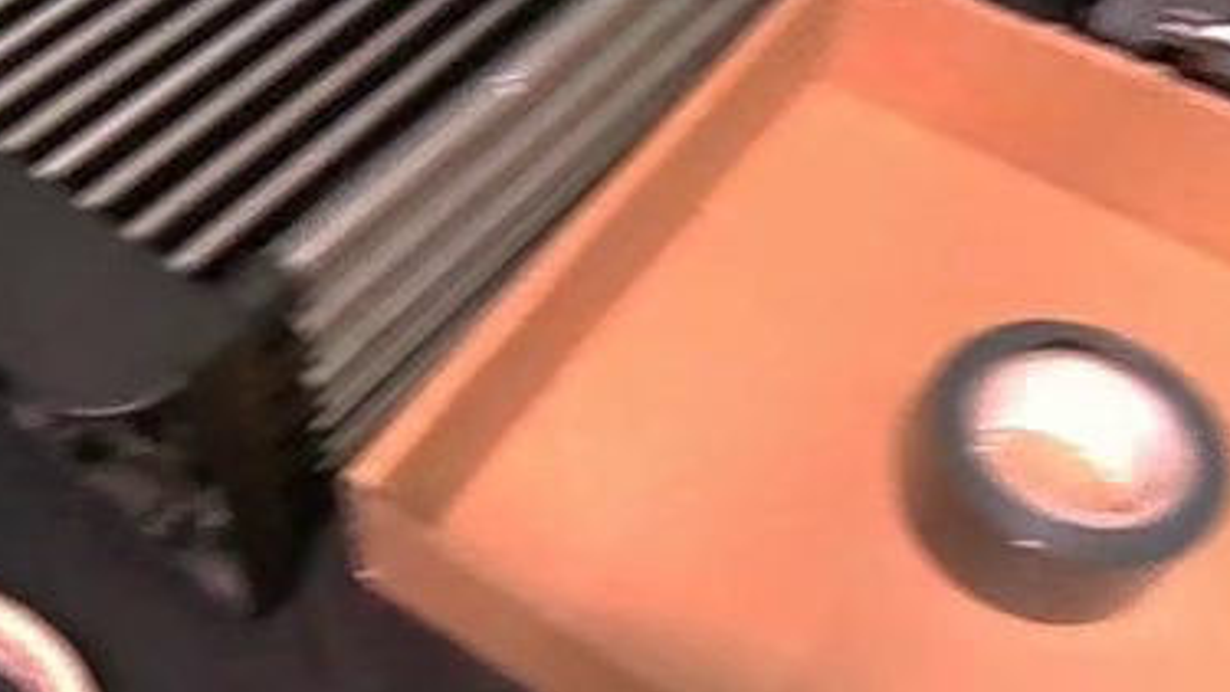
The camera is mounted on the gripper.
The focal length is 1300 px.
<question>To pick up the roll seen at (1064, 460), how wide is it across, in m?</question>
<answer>That'd be about 0.058 m.</answer>
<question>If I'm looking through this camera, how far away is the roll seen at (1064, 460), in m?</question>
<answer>I'd say 0.284 m.</answer>
